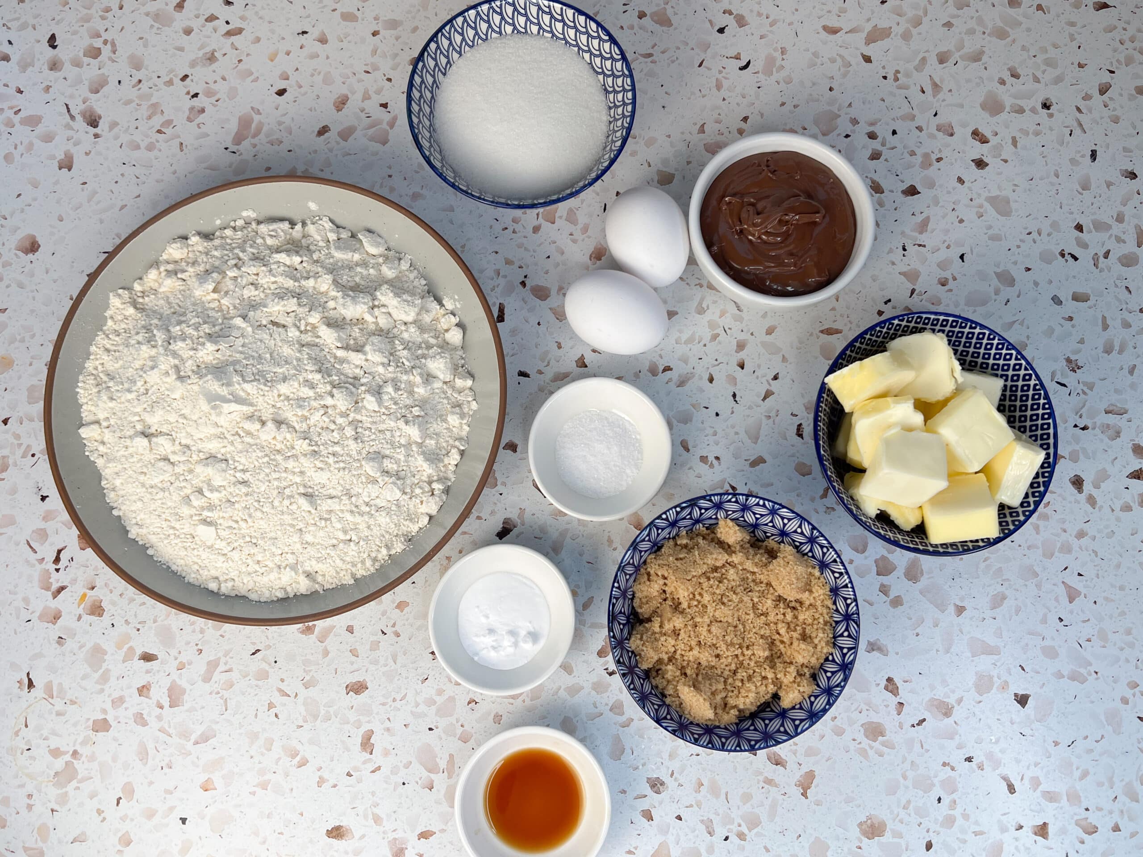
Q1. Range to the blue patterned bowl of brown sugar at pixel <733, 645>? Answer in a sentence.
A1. It's 0.482 metres away.

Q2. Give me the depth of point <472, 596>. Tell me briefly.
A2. Around 0.508 metres.

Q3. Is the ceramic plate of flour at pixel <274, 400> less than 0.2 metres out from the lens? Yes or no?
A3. no

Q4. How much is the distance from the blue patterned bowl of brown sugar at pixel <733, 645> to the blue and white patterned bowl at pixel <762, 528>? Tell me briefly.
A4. About 0.065 metres apart.

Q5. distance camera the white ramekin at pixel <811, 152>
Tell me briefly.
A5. Close to 0.490 metres.

